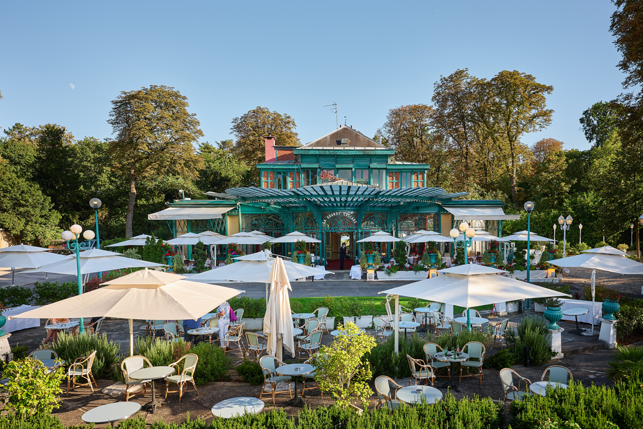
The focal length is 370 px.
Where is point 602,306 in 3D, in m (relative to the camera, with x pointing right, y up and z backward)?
(7.21, -2.36, -9.45)

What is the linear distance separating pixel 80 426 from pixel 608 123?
1801 inches

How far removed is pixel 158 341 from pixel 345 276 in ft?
43.7

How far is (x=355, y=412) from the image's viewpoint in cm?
481

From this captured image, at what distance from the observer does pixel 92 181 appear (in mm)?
36531

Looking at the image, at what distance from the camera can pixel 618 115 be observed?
14930 millimetres

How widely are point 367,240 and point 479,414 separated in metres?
14.5

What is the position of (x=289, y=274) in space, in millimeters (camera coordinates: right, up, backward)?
(-794, -1466, -9031)

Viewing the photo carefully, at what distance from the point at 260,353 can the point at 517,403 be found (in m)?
5.81

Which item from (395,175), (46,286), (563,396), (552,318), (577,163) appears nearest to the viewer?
(563,396)

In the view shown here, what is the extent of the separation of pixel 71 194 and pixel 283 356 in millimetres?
35251

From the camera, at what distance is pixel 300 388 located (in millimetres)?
6836

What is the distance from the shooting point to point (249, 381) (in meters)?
7.18

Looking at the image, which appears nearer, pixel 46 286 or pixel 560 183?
pixel 46 286

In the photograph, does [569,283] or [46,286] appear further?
[569,283]

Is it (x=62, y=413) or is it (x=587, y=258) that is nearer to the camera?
(x=62, y=413)

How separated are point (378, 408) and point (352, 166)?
23.0m

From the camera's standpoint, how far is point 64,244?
33.9 meters

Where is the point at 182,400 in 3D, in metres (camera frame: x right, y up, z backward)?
(-2.47, -3.29, -6.54)

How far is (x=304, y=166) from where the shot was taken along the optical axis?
27422mm

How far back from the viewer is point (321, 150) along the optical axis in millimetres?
26953

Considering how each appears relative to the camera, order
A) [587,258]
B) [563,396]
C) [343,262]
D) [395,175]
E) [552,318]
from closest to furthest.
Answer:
[563,396] → [552,318] → [587,258] → [343,262] → [395,175]

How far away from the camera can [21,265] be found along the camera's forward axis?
1226cm
